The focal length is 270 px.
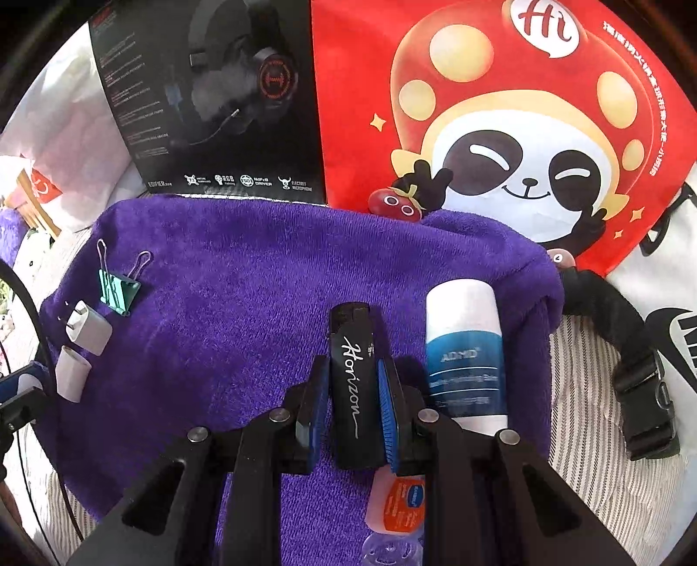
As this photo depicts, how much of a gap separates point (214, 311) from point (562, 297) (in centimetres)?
19.5

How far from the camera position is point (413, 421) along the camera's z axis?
0.253 ft

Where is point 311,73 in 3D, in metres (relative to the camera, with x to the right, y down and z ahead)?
(-0.023, -0.119, 0.106)

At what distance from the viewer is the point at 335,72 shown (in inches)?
3.71

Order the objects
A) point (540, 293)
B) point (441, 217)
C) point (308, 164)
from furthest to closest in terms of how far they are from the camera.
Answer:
1. point (308, 164)
2. point (441, 217)
3. point (540, 293)

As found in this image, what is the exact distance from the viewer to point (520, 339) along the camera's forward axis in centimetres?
11.2

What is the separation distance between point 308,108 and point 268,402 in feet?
0.530

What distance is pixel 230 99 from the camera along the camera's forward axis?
123 mm

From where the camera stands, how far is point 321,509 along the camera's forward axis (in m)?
0.093

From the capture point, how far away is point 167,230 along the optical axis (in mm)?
159

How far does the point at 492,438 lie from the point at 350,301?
93 millimetres

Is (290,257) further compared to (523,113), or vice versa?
(290,257)

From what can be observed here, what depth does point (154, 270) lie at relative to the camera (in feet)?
0.521

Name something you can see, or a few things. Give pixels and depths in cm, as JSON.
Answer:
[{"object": "small orange tube", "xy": [398, 505], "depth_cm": 7.9}, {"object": "blue-and-white balm tube", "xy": [466, 353], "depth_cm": 9.7}, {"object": "towel", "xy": [244, 296], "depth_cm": 14.7}]

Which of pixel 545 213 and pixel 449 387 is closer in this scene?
pixel 449 387

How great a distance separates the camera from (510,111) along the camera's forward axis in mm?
83

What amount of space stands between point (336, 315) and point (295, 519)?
10.5 centimetres

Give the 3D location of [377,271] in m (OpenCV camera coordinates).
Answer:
(0.013, -0.013, 0.144)
